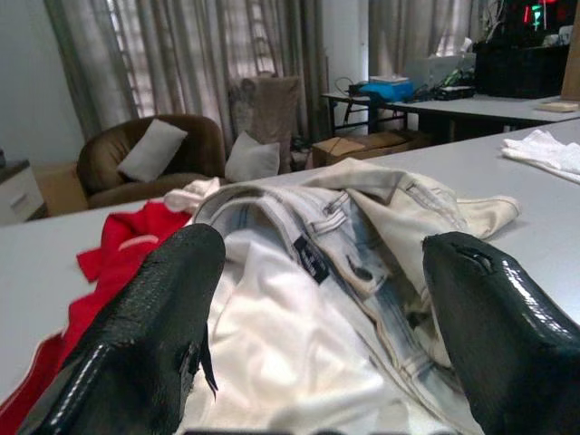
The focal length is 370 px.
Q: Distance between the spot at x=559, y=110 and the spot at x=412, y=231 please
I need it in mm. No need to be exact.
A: ~1094 mm.
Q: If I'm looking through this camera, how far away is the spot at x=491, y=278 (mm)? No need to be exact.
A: ~71 mm.
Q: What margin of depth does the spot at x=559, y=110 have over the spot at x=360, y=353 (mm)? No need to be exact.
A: ~846 mm.
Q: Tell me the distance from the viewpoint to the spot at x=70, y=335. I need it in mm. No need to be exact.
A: ~286 mm.
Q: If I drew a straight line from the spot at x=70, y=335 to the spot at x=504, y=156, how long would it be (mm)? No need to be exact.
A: ~773 mm.
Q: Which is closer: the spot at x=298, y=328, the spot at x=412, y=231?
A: The spot at x=298, y=328.
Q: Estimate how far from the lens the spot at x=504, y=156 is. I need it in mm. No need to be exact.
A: ~728 mm.
